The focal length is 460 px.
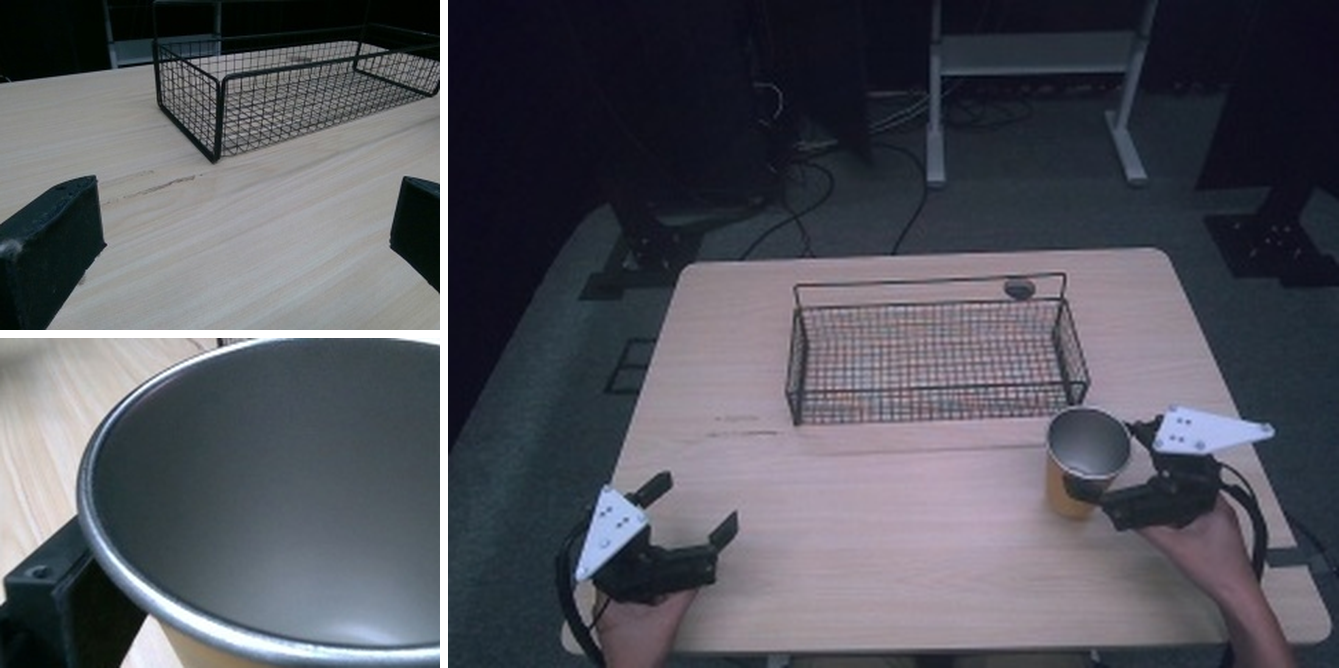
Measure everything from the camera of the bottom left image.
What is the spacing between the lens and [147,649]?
0.700 ft

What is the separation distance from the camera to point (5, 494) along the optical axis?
31.2 cm

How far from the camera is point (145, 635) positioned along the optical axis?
0.220m

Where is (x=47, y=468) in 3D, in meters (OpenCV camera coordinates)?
(-0.112, -0.023, 0.327)

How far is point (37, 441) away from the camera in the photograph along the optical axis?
35.5 cm

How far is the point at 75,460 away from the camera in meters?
0.330

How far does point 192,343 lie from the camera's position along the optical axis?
457 mm

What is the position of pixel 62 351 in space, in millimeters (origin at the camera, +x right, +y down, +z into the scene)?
(-152, -149, 473)

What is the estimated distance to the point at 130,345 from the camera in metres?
0.470

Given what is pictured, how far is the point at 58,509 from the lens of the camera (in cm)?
29.4

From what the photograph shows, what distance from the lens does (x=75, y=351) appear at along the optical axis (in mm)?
471
